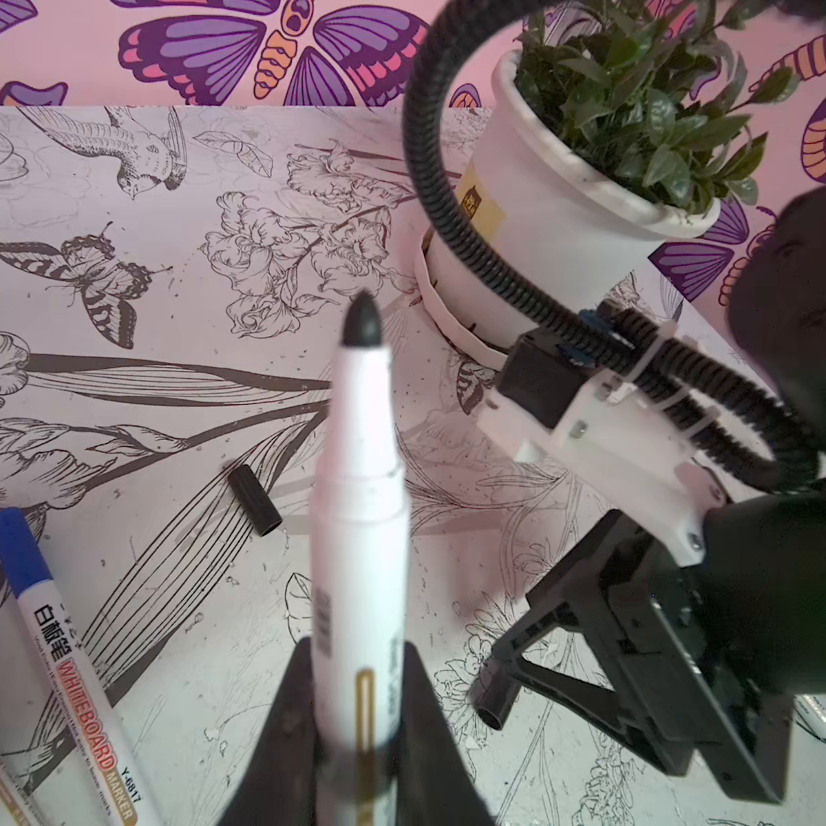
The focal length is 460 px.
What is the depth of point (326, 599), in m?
0.059
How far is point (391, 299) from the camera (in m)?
0.362
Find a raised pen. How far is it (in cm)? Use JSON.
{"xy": [360, 465], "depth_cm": 5.5}
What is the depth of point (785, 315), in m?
0.101
